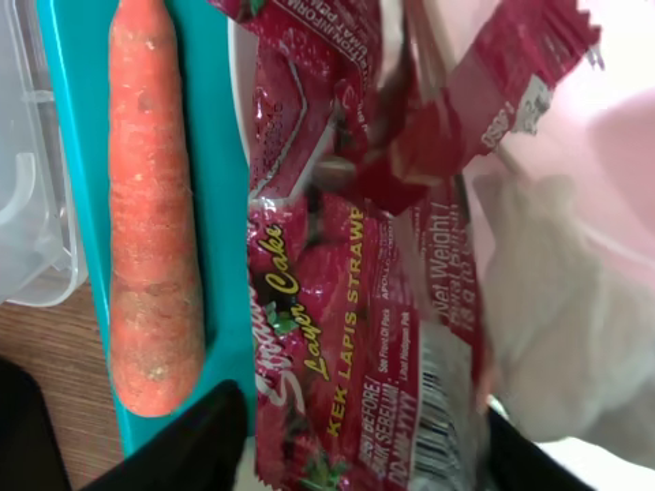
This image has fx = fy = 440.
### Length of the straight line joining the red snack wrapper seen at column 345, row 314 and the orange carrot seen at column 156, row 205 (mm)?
That's roughly 61 millimeters.

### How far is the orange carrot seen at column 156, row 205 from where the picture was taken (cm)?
About 12.0 centimeters.

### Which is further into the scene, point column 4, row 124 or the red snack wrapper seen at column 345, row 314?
Point column 4, row 124 is deeper.

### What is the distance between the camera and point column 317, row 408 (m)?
Estimated at 0.102 meters.

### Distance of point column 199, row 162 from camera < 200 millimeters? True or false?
true

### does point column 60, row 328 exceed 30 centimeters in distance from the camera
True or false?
false

